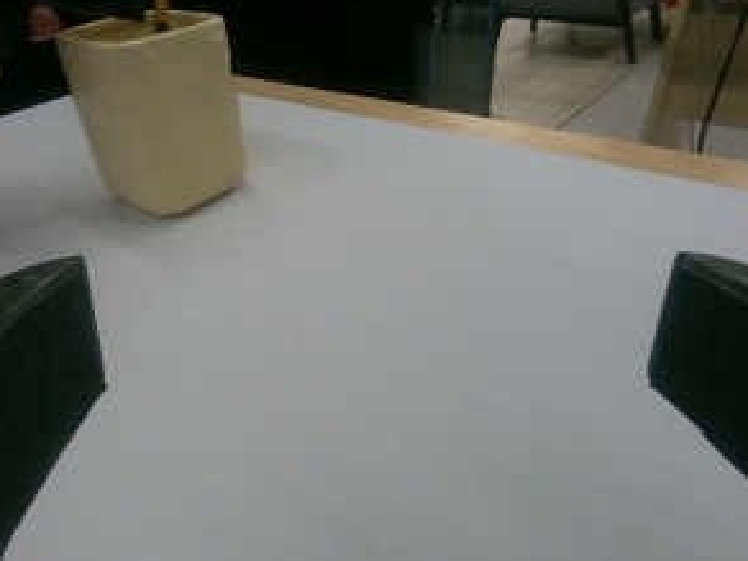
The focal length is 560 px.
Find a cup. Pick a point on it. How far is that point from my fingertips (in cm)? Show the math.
Where the fingertips would meet: at (378, 321), depth ≈ 11.2 cm
Cup: at (149, 78), depth ≈ 31.1 cm
Ahead = object depth - fingertip depth = 31.1 - 11.2 = 19.9 cm
Right of the fingertips ≈ -11.2 cm
Down from the fingertips ≈ -12.5 cm
Distance = sqrt(ahead^2 + right^2 + down^2) = sqrt(19.9^2 + (-11.2)^2 + (-12.5)^2) = 26.0 cm
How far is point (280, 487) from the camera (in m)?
0.198
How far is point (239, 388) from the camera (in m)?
0.240
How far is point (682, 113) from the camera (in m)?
1.387
